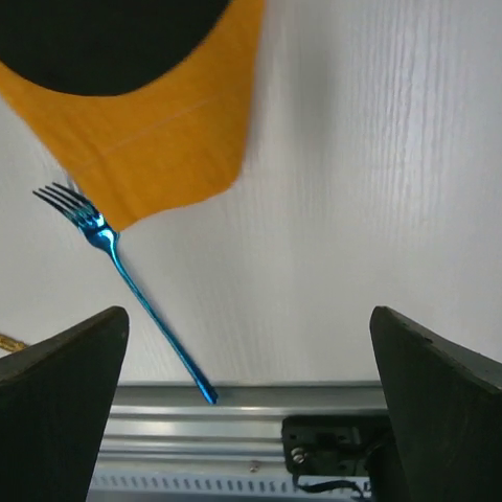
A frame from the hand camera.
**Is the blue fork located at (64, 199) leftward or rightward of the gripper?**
Left.

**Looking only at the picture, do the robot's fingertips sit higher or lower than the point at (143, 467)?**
Higher.

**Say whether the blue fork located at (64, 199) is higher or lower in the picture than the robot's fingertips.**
Higher.

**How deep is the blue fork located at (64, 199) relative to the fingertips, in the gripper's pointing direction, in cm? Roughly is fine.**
11 cm.

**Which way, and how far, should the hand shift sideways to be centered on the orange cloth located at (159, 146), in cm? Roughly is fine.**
5 cm to the left.

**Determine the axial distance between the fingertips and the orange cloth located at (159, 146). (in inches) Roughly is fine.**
4 in.

